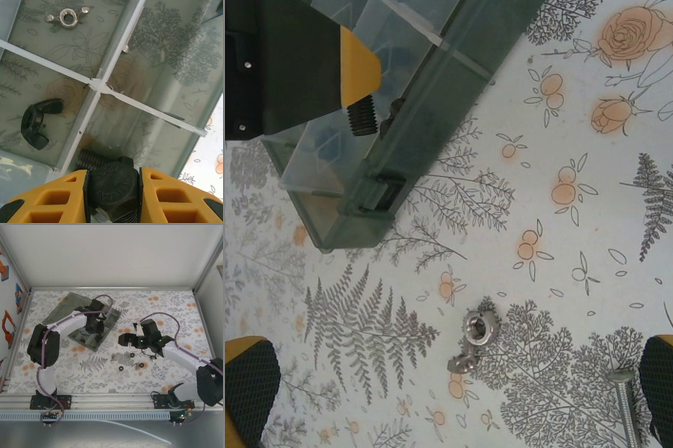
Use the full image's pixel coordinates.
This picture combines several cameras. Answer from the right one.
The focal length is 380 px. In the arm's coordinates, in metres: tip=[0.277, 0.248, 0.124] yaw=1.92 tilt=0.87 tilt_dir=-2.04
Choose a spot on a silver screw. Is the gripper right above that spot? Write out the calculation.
Silver screw: at (623, 406)
Spot straight below the gripper: (605, 314)
Offset right in the picture ≈ 0.007 m
Offset up in the picture ≈ -0.039 m
Picture right, in the arm's axes = (cos(yaw), sin(yaw)) = (cos(1.92), sin(1.92)) = (-0.342, 0.940)
Picture up, in the arm's axes = (-sin(yaw), cos(yaw)) = (-0.940, -0.342)
Move = offset right × picture right + offset up × picture up = 0.007 × (-0.342, 0.940) + (-0.039) × (-0.940, -0.342) = (0.034, 0.020) m
Goal = tip + move = (0.277, 0.248) + (0.034, 0.020) = (0.311, 0.268) m
Distance to move = √(0.034² + 0.020²) = 0.039 m
Lined up (within 0.02 m)? 0.039 ≥ 0.02, so no
